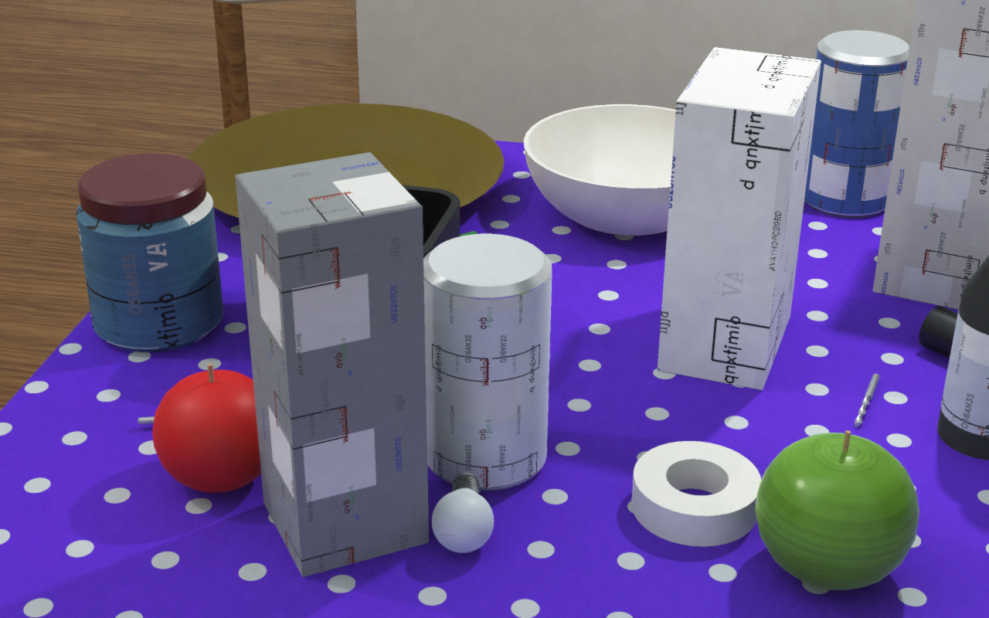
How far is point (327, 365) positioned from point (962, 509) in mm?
342

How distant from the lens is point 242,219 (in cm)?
67.0

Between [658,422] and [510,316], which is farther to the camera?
[658,422]

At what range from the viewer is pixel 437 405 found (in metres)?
0.749

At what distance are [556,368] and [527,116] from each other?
69.4cm

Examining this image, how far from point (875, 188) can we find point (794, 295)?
0.141 meters

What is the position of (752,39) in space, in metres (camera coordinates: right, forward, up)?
(0.255, 1.442, 0.267)

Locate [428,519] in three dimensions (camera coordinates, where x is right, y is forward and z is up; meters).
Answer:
(-0.033, 0.721, -0.104)

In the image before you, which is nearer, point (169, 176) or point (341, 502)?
point (341, 502)

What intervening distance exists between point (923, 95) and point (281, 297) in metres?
0.455

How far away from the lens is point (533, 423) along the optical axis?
755mm

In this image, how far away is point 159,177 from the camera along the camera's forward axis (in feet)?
2.847

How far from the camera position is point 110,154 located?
8.893 feet

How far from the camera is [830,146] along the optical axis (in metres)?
1.036

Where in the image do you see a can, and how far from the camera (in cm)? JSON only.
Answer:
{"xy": [855, 122], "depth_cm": 102.0}

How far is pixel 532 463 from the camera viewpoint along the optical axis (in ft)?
2.516

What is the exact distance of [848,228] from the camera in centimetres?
104.5

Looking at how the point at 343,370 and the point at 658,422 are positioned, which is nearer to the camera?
the point at 343,370
